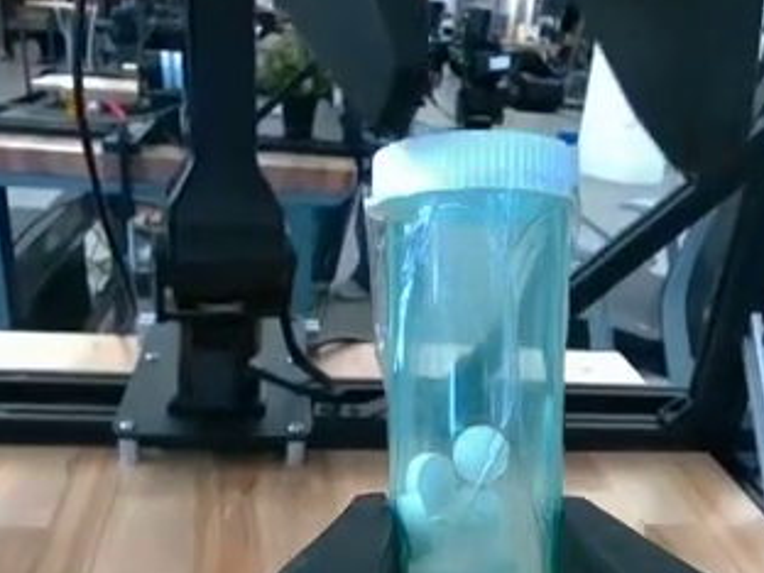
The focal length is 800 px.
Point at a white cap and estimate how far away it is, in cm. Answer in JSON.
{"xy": [449, 160], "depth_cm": 9.5}
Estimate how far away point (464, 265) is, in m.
0.096
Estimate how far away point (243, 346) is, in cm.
52.0
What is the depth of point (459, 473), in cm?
9.8
